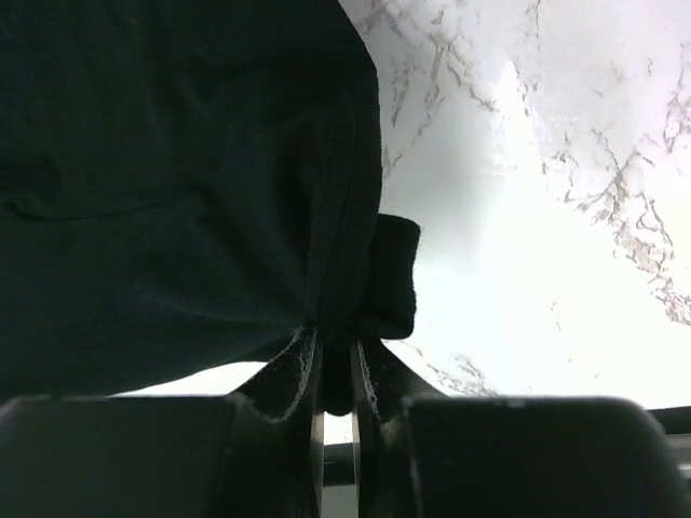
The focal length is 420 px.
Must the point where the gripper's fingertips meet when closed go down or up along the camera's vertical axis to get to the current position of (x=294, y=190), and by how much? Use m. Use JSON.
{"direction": "up", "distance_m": 0.052}

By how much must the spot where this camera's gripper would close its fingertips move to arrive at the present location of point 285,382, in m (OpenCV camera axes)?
(-0.010, 0.004, -0.064)

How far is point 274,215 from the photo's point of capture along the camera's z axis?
7.57 inches

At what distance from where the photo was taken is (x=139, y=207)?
0.220 metres

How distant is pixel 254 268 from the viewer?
0.680ft

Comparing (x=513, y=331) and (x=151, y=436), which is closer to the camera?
(x=151, y=436)

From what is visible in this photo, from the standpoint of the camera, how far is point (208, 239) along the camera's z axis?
0.213m

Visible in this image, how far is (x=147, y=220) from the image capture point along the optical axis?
221mm

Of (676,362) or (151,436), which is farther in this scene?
(676,362)

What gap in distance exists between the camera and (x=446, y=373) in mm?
228

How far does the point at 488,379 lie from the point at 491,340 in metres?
0.025

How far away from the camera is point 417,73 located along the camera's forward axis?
6.57 inches

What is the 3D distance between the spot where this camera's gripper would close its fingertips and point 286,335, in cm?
7.5

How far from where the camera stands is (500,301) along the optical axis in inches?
7.94

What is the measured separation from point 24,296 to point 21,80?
0.386ft

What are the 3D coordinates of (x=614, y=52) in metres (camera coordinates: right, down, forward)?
(0.097, -0.074, 0.148)

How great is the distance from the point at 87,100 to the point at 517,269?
21.9cm

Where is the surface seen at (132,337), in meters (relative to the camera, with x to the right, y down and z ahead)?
(-0.118, 0.043, 0.234)

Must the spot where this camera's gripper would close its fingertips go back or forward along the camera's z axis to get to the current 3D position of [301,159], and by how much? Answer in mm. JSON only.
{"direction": "forward", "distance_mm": 35}

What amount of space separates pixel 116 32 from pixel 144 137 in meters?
0.045

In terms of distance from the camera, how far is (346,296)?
12.7cm

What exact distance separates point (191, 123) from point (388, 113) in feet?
0.297

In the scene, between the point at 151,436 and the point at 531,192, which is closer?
the point at 151,436

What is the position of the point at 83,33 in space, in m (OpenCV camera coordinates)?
(-0.116, -0.101, 0.186)

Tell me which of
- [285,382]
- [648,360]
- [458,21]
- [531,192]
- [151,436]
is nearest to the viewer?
[151,436]

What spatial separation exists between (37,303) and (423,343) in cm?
22.0

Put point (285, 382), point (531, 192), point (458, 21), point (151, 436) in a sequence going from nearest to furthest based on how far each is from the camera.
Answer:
1. point (151, 436)
2. point (285, 382)
3. point (458, 21)
4. point (531, 192)
